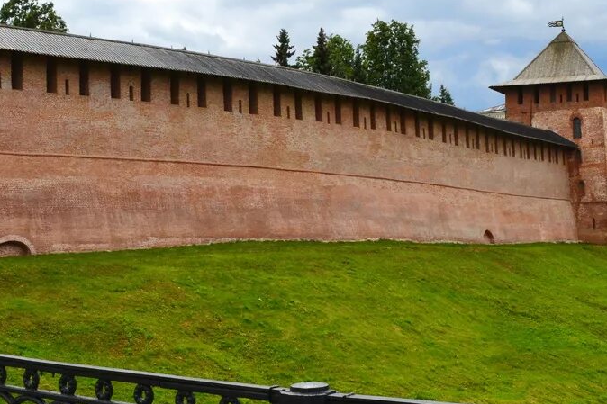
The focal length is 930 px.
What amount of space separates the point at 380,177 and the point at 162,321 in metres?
14.3

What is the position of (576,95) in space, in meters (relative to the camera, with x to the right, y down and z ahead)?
(12.18, -4.73, 40.99)

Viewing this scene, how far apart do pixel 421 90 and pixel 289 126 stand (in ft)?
93.2

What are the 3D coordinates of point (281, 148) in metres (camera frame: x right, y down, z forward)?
(-0.60, -1.51, 25.97)

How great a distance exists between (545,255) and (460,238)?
2.89 meters

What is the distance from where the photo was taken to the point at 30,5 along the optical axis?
140 ft

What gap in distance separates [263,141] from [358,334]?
30.9ft

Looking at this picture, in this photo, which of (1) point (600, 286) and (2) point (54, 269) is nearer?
(2) point (54, 269)

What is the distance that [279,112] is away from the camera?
2619cm

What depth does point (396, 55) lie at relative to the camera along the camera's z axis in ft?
176

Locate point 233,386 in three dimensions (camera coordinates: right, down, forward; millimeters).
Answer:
(-293, 780, 4024)

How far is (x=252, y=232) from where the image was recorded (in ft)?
80.9

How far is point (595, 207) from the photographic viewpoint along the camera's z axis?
39.7m

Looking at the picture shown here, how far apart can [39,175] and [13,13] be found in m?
23.7

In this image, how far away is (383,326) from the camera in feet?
60.2

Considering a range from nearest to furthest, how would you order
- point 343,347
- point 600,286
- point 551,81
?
point 343,347, point 600,286, point 551,81

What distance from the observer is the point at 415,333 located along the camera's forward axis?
60.9 feet

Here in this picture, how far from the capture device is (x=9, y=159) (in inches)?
806

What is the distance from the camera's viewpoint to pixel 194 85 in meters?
24.2

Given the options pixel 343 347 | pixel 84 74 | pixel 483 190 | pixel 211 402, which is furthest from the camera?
pixel 483 190

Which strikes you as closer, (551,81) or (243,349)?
(243,349)

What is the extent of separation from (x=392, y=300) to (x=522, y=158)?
18262mm

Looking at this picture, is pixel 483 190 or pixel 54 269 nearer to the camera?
pixel 54 269
